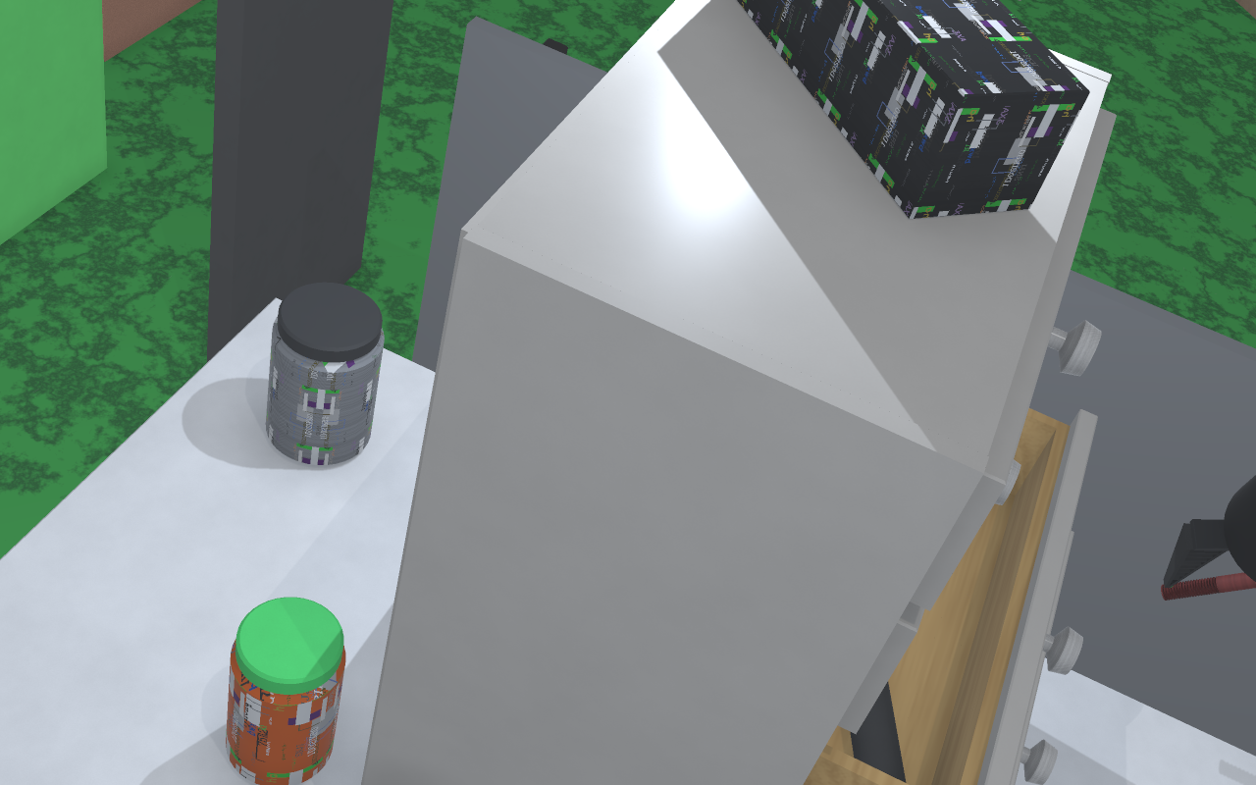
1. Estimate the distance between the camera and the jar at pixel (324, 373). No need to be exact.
41 in
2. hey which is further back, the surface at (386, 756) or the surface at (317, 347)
the surface at (317, 347)
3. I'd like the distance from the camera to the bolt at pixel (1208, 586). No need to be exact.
39 in
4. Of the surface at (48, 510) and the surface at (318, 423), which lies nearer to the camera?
the surface at (318, 423)
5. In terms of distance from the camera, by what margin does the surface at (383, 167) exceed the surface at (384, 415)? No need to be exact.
66 in
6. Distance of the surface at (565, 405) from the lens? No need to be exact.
23 in
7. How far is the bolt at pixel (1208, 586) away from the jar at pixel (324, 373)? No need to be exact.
25 in
